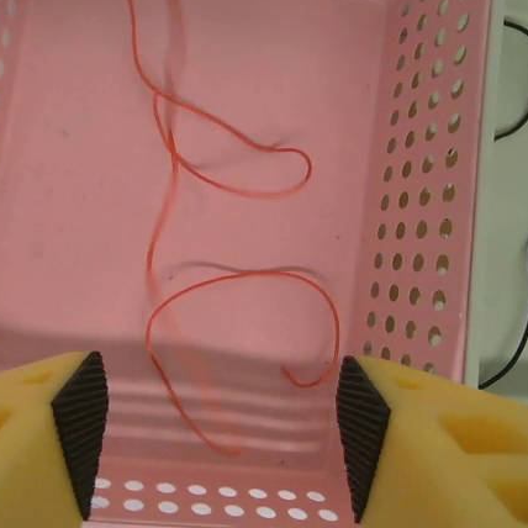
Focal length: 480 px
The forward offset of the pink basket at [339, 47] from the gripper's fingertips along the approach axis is 21.2 centimeters.
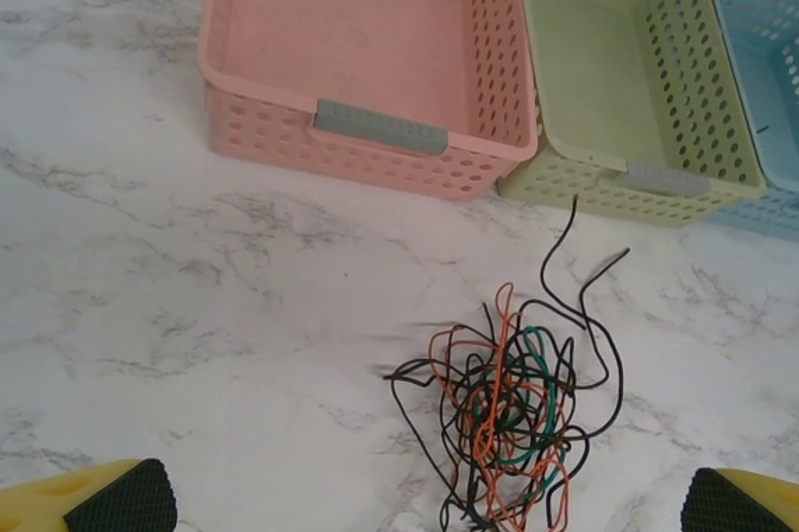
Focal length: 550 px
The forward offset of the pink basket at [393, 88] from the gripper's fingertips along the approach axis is 39.7 centimeters.
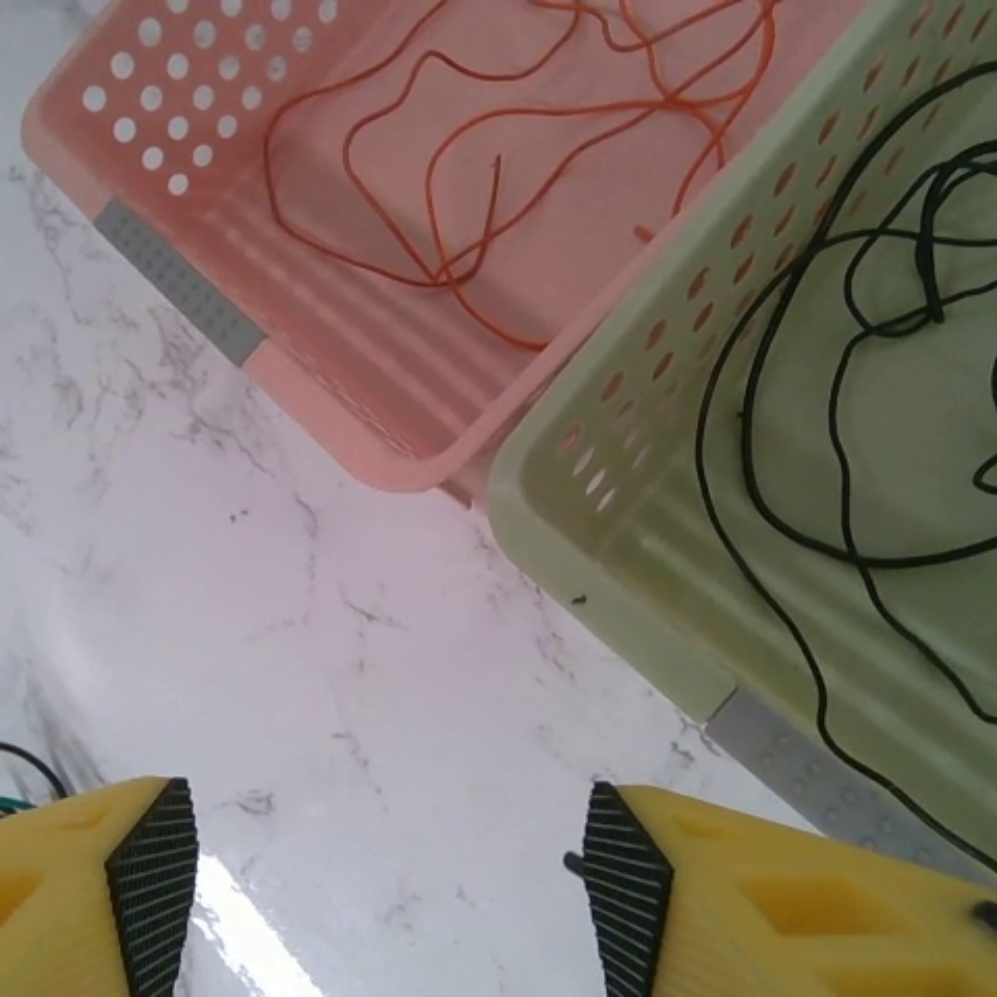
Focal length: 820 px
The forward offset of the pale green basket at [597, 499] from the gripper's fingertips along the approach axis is 12.8 centimeters.
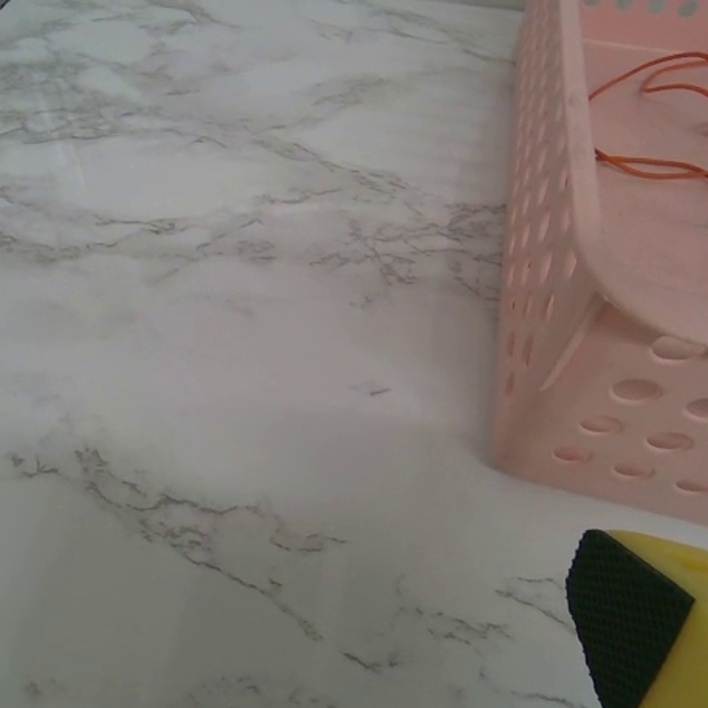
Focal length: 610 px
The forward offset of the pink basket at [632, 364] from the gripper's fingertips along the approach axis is 3.1 centimeters.
